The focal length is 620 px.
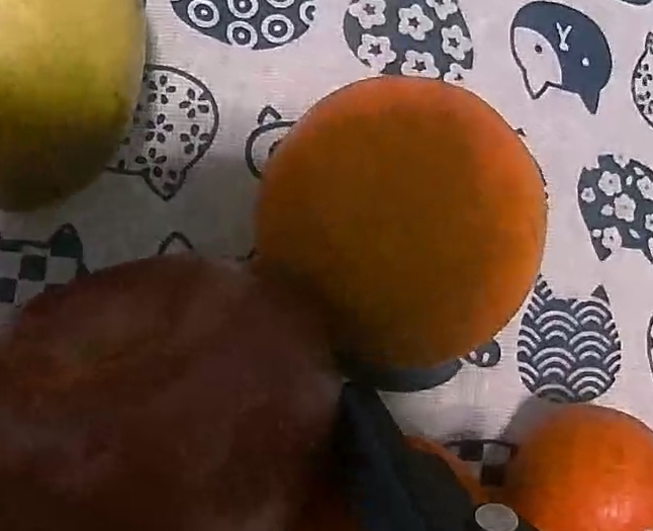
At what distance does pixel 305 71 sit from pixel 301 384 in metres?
0.10

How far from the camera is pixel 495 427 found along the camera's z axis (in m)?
0.16

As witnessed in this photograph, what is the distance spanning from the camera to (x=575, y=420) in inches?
5.49

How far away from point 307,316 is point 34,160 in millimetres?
58

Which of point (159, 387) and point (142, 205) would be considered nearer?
point (159, 387)

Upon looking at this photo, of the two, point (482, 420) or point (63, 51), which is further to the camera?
point (482, 420)

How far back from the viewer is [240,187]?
15.7 centimetres

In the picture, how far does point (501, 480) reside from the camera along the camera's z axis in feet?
0.51

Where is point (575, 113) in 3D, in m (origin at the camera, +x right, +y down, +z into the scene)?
(0.082, -0.045, 0.184)

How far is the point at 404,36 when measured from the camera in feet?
0.57

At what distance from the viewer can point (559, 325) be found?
0.17 metres

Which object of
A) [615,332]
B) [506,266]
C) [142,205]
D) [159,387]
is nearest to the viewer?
[159,387]

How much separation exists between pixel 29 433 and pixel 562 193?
0.16m

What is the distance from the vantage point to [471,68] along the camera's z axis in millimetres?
178

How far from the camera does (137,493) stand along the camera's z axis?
2.99 inches

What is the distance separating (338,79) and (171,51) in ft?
0.15

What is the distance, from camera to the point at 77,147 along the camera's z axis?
11.2cm

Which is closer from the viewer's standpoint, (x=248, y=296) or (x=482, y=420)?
(x=248, y=296)

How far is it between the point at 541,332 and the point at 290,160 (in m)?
0.09

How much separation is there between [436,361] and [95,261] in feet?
0.27

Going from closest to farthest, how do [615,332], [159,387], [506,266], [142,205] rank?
[159,387] < [506,266] < [142,205] < [615,332]

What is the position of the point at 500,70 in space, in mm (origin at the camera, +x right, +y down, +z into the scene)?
(56, -57, 180)

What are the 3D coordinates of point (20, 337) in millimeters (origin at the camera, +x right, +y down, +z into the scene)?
(-50, 13, 95)
